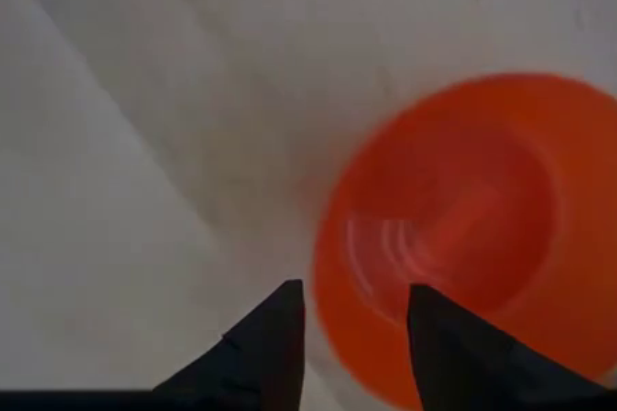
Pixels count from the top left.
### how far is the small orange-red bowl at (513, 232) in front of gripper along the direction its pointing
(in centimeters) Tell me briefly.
7.5cm or so.

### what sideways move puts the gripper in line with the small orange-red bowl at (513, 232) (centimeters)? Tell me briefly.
Roughly 7.2cm right for the small orange-red bowl at (513, 232).

